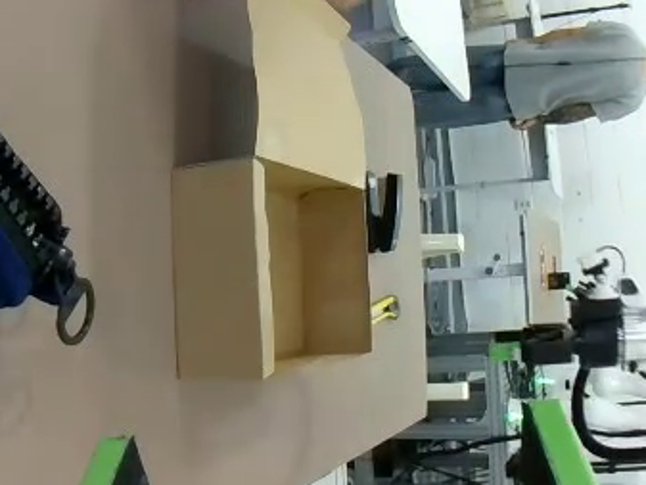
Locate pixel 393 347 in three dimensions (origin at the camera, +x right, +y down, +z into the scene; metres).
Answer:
(0.110, 0.163, 1.062)

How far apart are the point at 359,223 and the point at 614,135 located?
3.675 m

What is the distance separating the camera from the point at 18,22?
0.431m

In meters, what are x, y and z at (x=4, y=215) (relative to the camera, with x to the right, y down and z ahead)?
(-0.156, -0.013, 0.316)

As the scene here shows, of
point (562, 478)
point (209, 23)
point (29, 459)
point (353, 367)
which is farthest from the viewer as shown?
point (353, 367)

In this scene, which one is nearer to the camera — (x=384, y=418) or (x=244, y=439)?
(x=244, y=439)

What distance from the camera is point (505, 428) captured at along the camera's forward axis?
2645 mm

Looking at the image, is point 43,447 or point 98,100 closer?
point 43,447

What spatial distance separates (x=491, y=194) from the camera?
4053 millimetres

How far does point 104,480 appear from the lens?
0.408 feet

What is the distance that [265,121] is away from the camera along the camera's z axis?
0.567 meters

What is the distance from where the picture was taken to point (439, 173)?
4.171m

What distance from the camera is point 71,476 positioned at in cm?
45.1

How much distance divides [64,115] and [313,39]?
1.008 ft

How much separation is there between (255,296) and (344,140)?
0.243 metres

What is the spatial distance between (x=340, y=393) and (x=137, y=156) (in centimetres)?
45.4

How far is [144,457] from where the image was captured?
1.722 feet

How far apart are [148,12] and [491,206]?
367.2 centimetres

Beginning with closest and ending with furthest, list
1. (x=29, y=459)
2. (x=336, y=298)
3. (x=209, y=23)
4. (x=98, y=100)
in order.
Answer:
(x=29, y=459) → (x=98, y=100) → (x=209, y=23) → (x=336, y=298)

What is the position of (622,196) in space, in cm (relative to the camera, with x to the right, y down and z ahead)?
(181.3, -27.6, 394.5)

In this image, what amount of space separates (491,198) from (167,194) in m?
3.655

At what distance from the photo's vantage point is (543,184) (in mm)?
3907

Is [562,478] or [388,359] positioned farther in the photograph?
[388,359]
